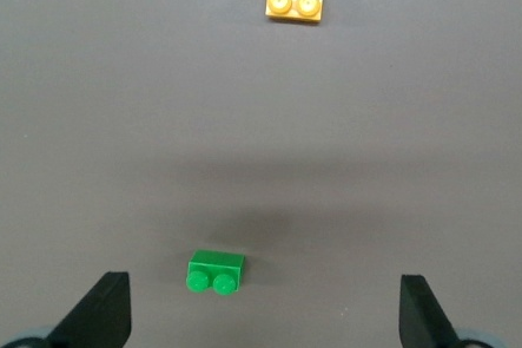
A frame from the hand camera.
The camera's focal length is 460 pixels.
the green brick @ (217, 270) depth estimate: 54 cm
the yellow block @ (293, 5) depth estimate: 50 cm
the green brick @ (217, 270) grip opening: 4 cm
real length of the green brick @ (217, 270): 6 cm
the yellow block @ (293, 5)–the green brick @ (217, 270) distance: 32 cm
